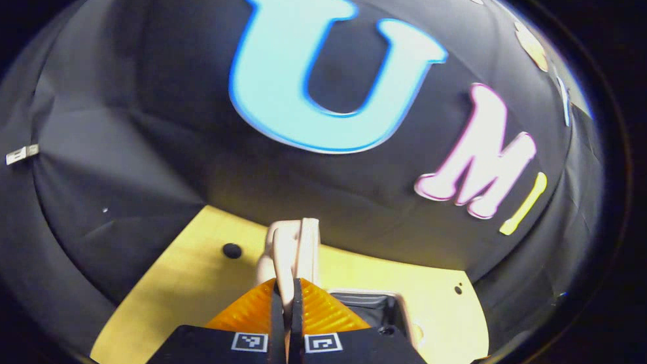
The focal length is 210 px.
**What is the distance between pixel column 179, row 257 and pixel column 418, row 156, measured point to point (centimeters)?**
59.7

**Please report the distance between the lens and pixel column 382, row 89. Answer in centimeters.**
30.8

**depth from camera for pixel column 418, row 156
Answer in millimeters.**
391

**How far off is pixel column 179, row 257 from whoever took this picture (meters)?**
0.390

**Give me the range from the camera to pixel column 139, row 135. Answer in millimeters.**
327

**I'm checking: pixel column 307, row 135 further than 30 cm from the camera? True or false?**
true

